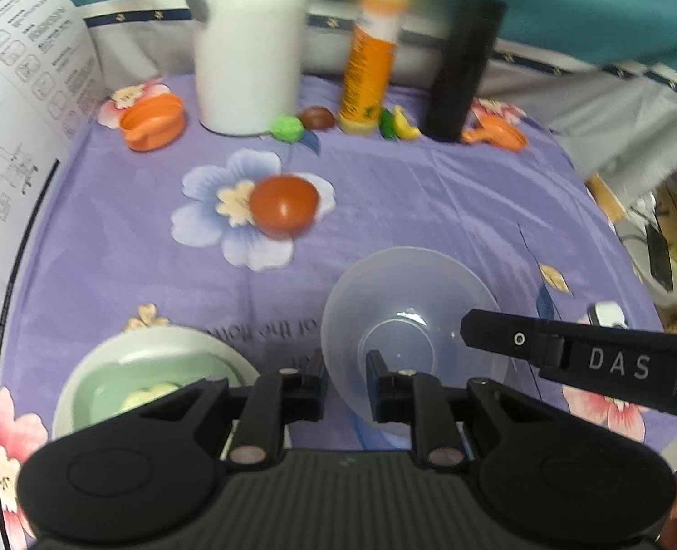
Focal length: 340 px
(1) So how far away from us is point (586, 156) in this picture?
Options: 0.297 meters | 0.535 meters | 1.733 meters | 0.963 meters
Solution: 0.535 meters
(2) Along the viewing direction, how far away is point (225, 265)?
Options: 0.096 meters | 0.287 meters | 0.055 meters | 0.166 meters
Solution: 0.287 meters
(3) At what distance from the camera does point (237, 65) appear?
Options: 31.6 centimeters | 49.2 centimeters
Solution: 31.6 centimeters
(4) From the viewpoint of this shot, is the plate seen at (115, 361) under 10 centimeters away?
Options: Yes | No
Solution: No
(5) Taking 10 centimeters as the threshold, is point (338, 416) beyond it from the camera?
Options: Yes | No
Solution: Yes
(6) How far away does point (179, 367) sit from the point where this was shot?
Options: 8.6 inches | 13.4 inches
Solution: 8.6 inches
